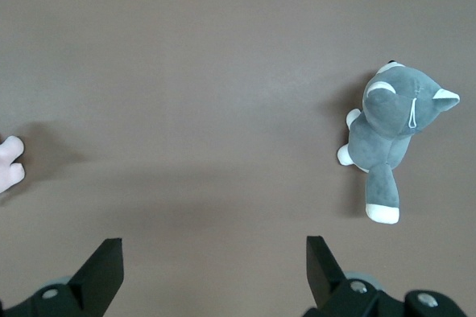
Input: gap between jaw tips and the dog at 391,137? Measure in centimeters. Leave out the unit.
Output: 43.8
